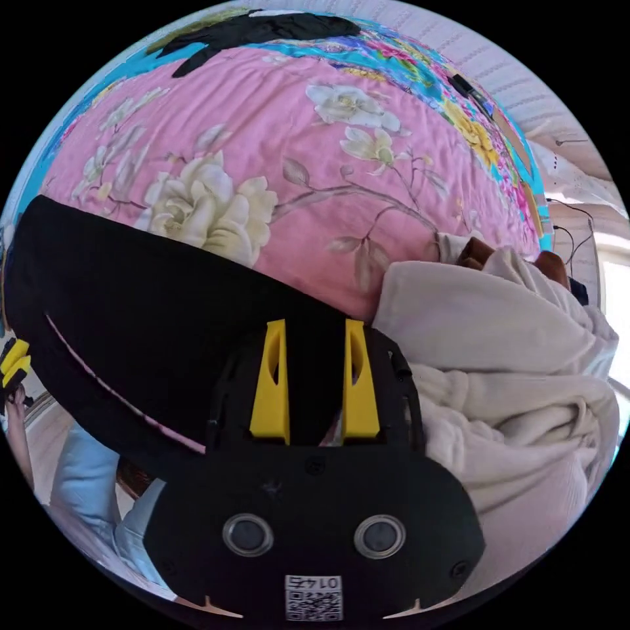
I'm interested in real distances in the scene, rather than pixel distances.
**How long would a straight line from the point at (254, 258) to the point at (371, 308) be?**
14.6 cm.

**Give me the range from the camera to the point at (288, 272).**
19.8 cm.

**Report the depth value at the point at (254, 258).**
18.9 cm.

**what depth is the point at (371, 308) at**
21.4 cm.

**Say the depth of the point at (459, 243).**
19.1 cm.

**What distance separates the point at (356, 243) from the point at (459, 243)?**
14.8 cm.

